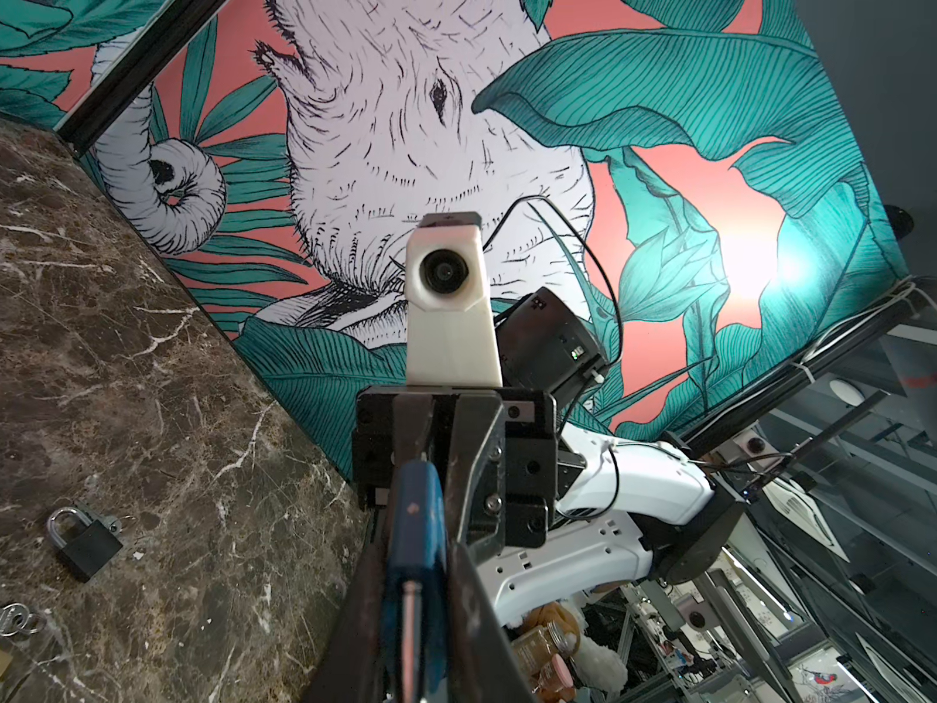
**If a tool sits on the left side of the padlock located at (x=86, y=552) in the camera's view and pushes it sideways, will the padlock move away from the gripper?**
no

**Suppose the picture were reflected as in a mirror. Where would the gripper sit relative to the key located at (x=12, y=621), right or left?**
left

